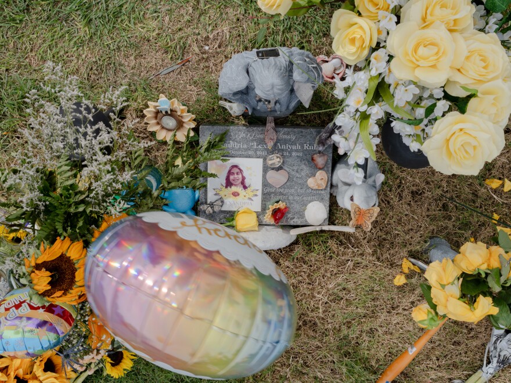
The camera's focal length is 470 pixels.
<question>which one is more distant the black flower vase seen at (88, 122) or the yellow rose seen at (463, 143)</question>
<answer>The black flower vase.</answer>
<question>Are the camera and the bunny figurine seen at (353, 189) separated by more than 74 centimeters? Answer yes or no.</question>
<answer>Yes.</answer>
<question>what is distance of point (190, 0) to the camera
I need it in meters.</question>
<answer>1.183 meters.</answer>
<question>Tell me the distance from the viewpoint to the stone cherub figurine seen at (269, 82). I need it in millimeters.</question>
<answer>918 millimeters.</answer>
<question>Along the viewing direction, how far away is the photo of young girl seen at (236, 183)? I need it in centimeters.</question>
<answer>114.2 centimeters.</answer>
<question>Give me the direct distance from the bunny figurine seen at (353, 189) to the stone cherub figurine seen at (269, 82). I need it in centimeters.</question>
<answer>30.6 centimeters.</answer>
